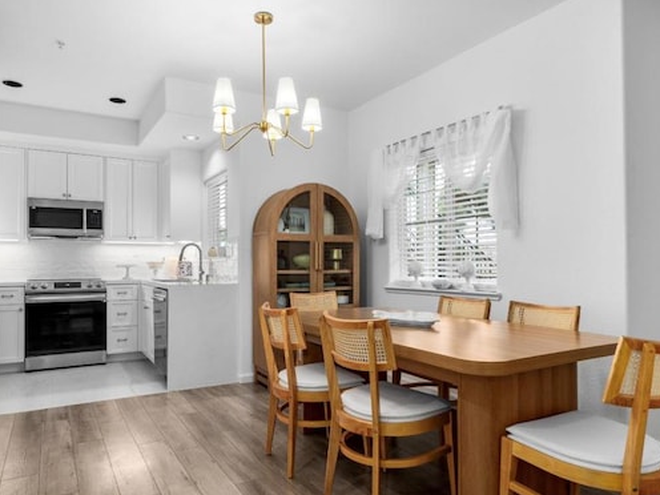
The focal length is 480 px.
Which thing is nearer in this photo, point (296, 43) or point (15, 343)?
point (296, 43)

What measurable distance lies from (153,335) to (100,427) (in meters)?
1.54

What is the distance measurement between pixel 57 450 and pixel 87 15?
108 inches

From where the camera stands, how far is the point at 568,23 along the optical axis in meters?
3.08

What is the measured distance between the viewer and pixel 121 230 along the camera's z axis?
567cm

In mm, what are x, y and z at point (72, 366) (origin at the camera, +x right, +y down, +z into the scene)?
(-2768, 1280, 4995)

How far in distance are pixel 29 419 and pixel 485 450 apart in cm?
313

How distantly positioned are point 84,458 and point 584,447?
8.29 ft

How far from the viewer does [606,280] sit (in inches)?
112

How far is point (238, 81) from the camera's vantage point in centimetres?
426

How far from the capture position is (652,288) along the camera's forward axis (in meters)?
2.88

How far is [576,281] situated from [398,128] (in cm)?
217

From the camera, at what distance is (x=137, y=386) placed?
13.9ft

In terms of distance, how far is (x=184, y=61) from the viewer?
12.5ft

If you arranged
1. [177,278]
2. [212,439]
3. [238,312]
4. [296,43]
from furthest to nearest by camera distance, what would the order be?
[177,278]
[238,312]
[296,43]
[212,439]

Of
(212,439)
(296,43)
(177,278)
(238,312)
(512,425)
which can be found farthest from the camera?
(177,278)

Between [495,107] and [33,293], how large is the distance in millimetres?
4703

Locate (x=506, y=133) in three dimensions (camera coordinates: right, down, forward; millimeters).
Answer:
(1205, -778, 3324)

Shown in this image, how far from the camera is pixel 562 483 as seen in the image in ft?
6.65

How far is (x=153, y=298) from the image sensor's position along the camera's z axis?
181 inches

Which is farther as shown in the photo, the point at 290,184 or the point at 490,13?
the point at 290,184

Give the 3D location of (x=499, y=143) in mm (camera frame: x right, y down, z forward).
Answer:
(1177, -725, 3371)
